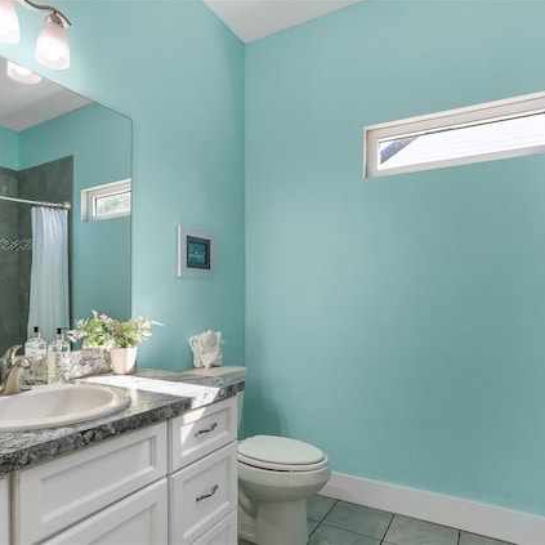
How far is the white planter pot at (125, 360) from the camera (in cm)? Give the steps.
Endpoints: (123, 347), (123, 374)
True size ≈ 11.1 cm
Size in the image = 374 - 347 = 27 px
Focal length ≈ 430 px
Depth = focal length · true size / size in the image = 430 · 11.1 / 27 = 176.8 cm
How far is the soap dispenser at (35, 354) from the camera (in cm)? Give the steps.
Endpoints: (35, 326), (35, 382)
True size ≈ 19.8 cm
Size in the image = 382 - 326 = 56 px
Depth = focal length · true size / size in the image = 430 · 19.8 / 56 = 152.0 cm
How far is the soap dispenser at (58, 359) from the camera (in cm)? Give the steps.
Endpoints: (58, 327), (58, 382)
True size ≈ 19.6 cm
Size in the image = 382 - 327 = 55 px
Depth = focal length · true size / size in the image = 430 · 19.6 / 55 = 153.2 cm
